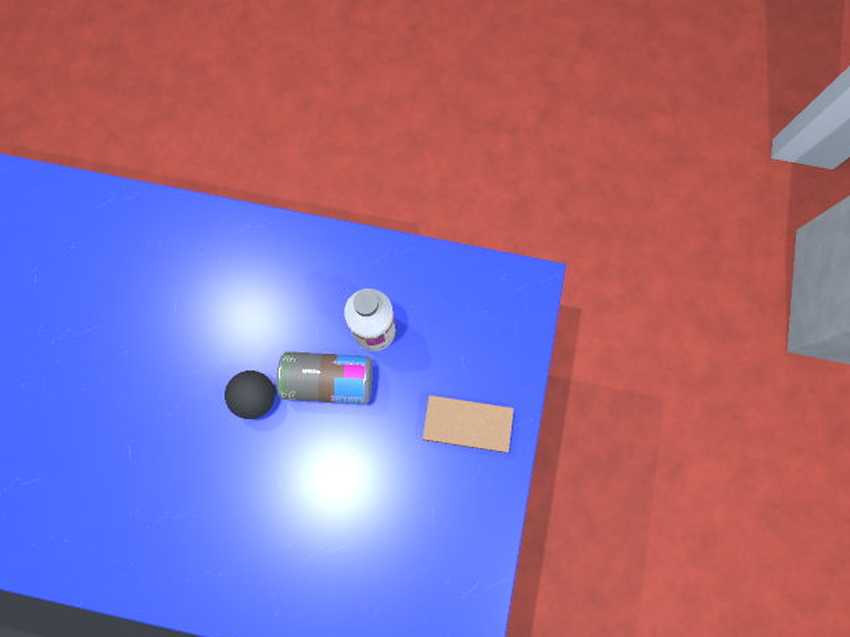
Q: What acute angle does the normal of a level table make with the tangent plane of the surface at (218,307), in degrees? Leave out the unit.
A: 90
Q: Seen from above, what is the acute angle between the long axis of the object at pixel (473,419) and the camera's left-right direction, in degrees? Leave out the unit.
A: 8
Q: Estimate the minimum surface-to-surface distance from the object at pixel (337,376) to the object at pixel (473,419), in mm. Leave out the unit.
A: 80
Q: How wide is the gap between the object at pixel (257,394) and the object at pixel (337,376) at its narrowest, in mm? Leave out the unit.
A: 7
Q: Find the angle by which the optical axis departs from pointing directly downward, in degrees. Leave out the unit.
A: 14
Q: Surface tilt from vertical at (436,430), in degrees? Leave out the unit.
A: 90
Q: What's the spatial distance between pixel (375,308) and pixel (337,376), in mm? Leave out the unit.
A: 122
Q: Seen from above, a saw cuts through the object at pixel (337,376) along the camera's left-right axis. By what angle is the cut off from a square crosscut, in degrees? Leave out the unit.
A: 89
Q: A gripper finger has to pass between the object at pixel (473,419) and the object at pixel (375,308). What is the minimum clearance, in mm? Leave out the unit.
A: 94
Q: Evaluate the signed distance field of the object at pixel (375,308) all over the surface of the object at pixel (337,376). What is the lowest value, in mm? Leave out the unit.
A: 14
